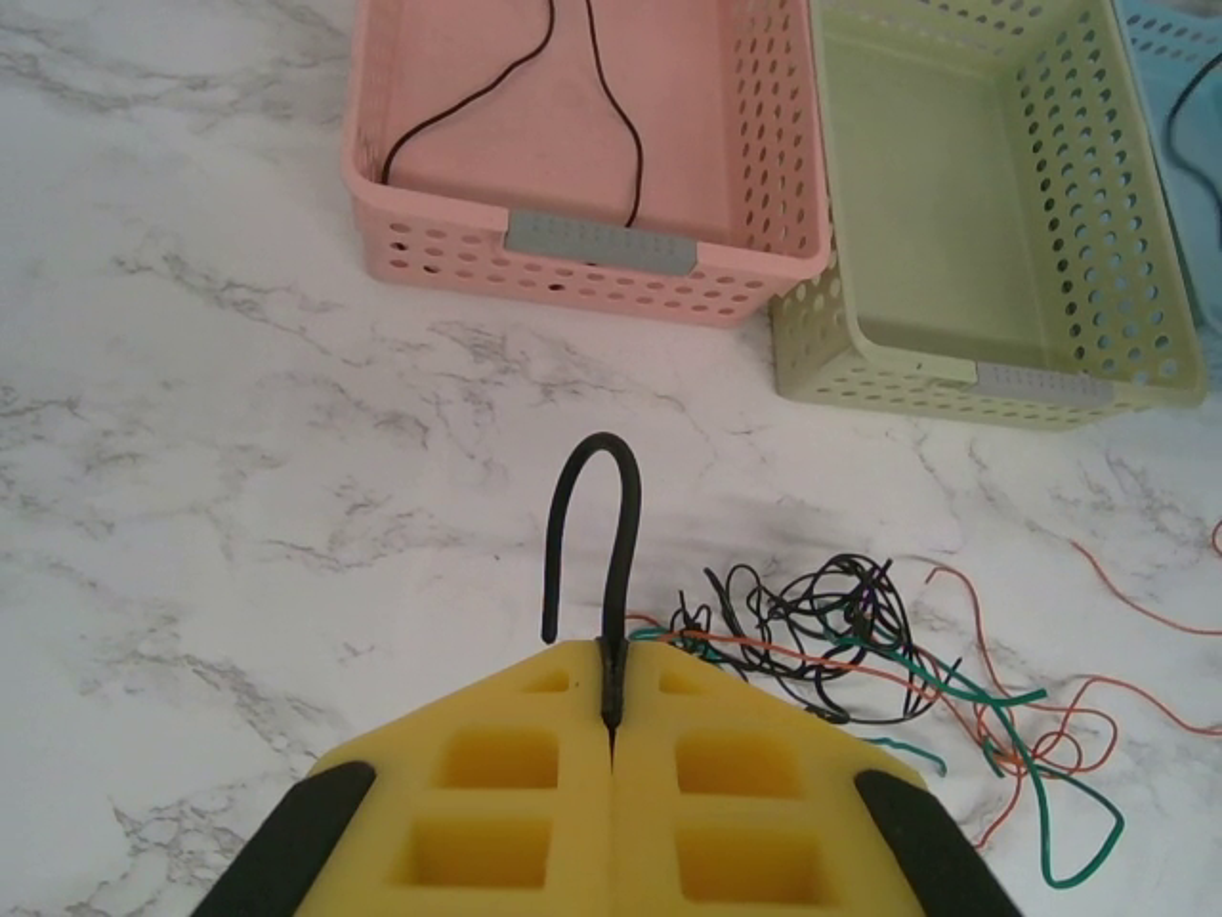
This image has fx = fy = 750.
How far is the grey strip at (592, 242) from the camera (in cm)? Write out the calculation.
Physical size ~ 7.9 cm
Endpoints: (507, 229), (696, 258)
Apparent size = sqrt((696 - 507)**2 + (258 - 229)**2) = 191 px
Depth = focal length * physical size / apparent size = 750 * 7.9 / 191 = 31.0 cm
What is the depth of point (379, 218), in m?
0.293
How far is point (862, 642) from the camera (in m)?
0.318
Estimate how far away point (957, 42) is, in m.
0.495
